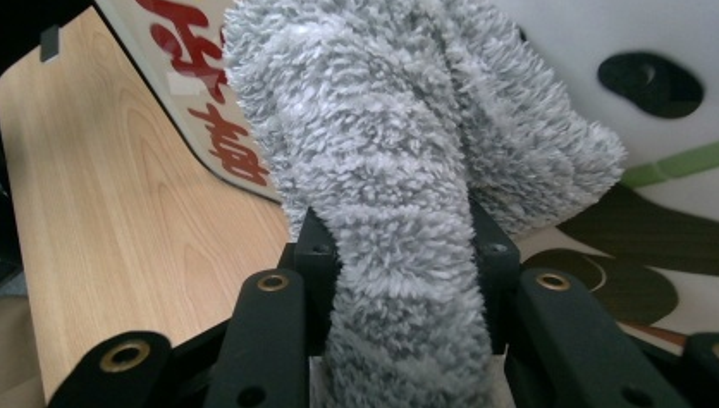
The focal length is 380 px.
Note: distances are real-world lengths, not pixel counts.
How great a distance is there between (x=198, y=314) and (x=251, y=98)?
180 mm

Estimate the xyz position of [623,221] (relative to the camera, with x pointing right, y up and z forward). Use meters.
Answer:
(0.082, -0.005, 0.116)

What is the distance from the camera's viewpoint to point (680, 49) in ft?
0.257

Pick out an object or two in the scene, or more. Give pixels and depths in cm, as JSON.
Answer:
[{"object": "cloth", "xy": [401, 210], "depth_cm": 7.4}]

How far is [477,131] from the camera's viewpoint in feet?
0.275

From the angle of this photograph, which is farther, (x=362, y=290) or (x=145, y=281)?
(x=145, y=281)

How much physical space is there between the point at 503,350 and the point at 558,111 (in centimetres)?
5.2

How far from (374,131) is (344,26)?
0.075 feet

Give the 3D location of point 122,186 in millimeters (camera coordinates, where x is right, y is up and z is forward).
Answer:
(-180, 13, 283)

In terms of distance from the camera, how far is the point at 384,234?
0.245 feet

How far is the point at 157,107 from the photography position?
30.4cm

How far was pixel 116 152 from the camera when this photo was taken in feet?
0.981

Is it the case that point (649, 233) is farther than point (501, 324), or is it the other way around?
point (649, 233)

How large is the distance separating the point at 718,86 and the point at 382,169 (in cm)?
7.5

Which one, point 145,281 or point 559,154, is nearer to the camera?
point 559,154

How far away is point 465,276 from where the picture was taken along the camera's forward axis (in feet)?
0.242

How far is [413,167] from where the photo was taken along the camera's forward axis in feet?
0.248

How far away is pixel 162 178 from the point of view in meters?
0.274
